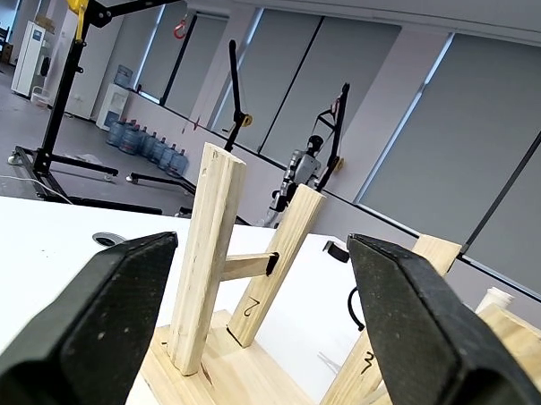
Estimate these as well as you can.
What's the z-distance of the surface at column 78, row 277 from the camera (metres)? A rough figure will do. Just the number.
0.06
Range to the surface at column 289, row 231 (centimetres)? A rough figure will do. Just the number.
34
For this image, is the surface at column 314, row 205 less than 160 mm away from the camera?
Nope.
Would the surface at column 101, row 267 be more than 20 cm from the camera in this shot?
Nope.
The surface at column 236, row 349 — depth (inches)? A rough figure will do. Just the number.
13
